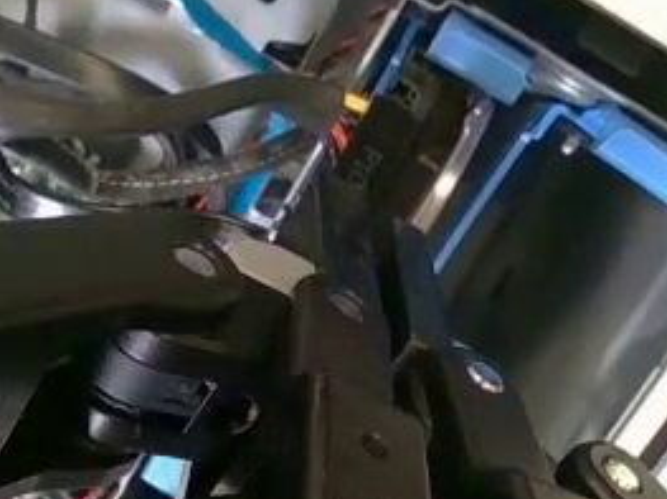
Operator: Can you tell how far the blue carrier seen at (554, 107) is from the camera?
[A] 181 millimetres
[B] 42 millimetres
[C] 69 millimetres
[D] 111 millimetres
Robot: A
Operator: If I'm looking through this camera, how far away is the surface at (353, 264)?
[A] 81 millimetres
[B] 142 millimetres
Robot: B
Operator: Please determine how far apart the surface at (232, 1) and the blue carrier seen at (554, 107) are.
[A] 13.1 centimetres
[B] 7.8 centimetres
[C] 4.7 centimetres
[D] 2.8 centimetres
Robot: B
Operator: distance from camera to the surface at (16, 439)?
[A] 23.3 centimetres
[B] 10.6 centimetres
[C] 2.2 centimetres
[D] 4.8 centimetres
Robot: B
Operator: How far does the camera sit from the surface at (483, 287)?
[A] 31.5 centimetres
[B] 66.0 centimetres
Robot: A
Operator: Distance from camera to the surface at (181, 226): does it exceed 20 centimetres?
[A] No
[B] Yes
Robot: A
